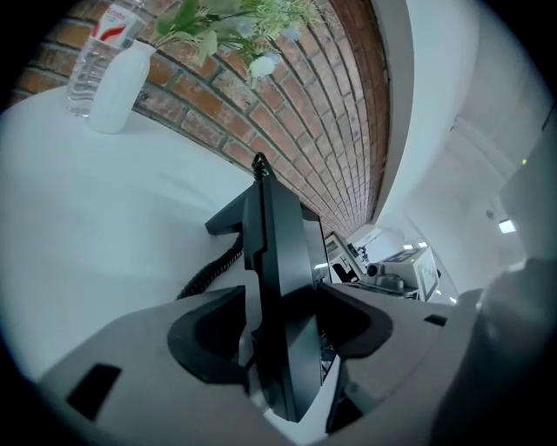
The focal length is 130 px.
- Euclidean the surface at (166, 226)–the surface at (321, 128): 20.7 inches.
- camera proximity the surface at (387, 242) vs the surface at (394, 180): The surface at (394, 180).
- the surface at (387, 242) to the surface at (204, 208) dist: 156.9 inches.
- the surface at (313, 188) depth from viewpoint: 26.8 inches.
- proximity winner the surface at (214, 193) vs the surface at (166, 226): The surface at (166, 226).
- farther object (the surface at (204, 208) | the surface at (321, 128)): The surface at (321, 128).
